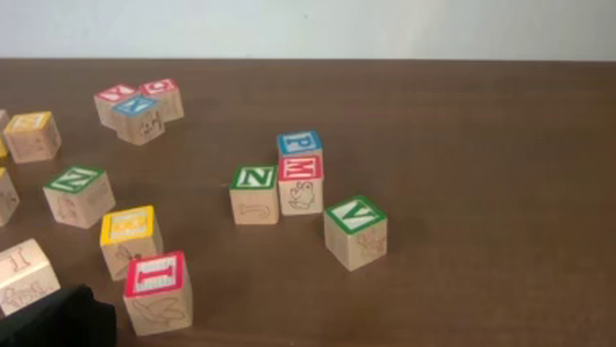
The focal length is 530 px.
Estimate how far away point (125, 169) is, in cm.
43.7
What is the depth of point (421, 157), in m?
0.450
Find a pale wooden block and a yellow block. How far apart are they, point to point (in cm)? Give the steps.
Pale wooden block: pixel (20, 272), depth ≈ 29.7 cm
Yellow block: pixel (128, 223), depth ≈ 33.0 cm
Offset across the image ≈ 5.2 cm
Depth offset = 33.0 - 29.7 = 3.3 cm
Total distance = √(offset across the image² + depth offset²) = √(5.2² + 3.3²) = 6.2 cm
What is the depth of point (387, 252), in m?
0.350
